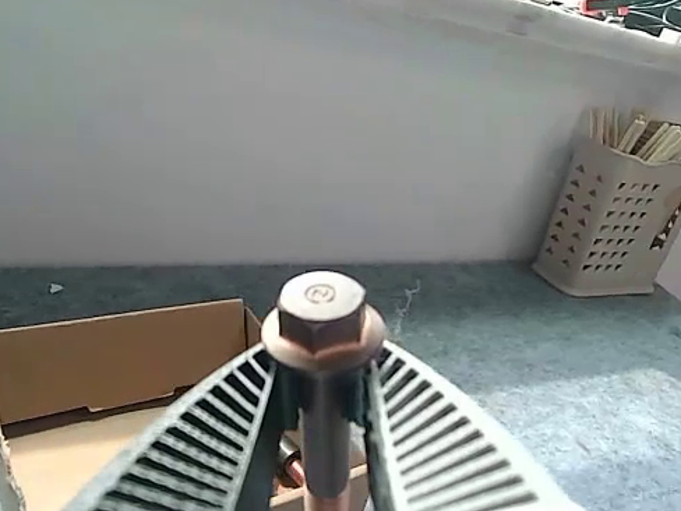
Question: What depth would a depth sensor at the camera report for the white wall near (x=177, y=97)? In inches, please. Round it. Reply in plain English.
Answer: 18 in from the camera.

Question: Which is the more distant of the spot at (x=630, y=98) and the spot at (x=517, y=17)? Reply in plain English.
Answer: Probably the spot at (x=630, y=98).

Question: Please estimate how far the perforated basket near (x=620, y=201) lies from the white wall near (x=177, y=97). In inches, please. Round it. Reply in plain English.
Answer: Around 17 in, point to point.

Question: Along the viewing direction, how far away is the perforated basket near (x=620, y=201)? In inches, please. Round it. Reply in plain English.
Answer: 25 in, roughly.

Question: Roughly how far is the spot at (x=517, y=17) from the spot at (x=479, y=92) in the actual scene? In inches, please. Round it. Reply in plain English.
Answer: About 3 in apart.

Question: Is the spot at (x=585, y=225) more distant from the camera than 20 in? Answer yes or no.
Answer: Yes.

